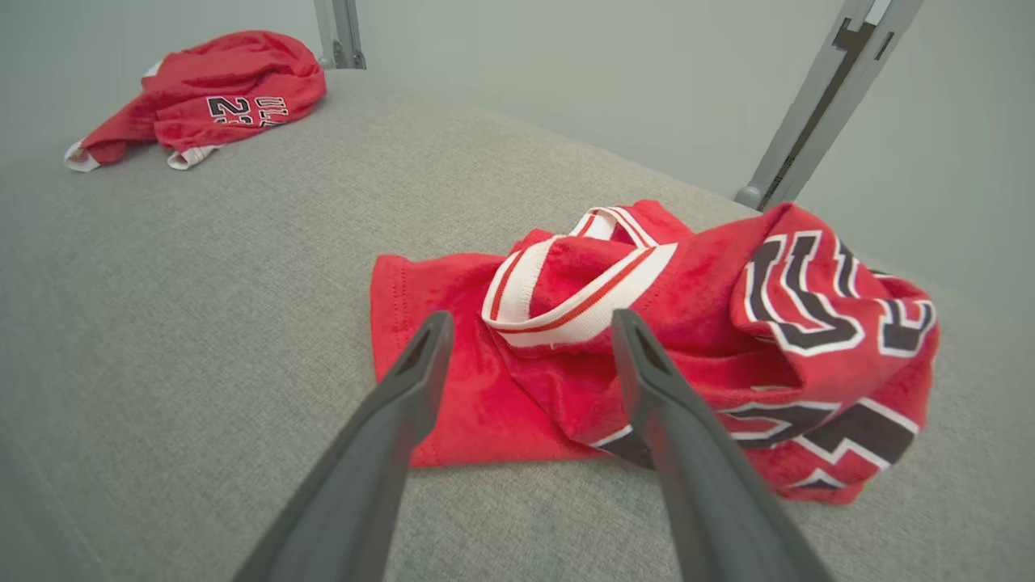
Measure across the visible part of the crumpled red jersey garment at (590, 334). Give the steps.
Actual size ~ 22.0 cm
Opposite edges: (371, 315), (932, 364)
Apparent size = sqrt((932 - 371)**2 + (364 - 315)**2) = 563 px
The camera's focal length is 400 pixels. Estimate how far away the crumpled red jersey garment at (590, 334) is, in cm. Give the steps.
Distance = focal length * actual size / apparent size = 400 * 22.0 / 563 = 15.6 cm
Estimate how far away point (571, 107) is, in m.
0.78
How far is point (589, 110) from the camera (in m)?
0.77
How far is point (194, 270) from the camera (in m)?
0.24
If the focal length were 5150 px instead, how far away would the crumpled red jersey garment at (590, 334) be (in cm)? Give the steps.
Distance = focal length * actual size / apparent size = 5150 * 22.0 / 563 = 201.2 cm
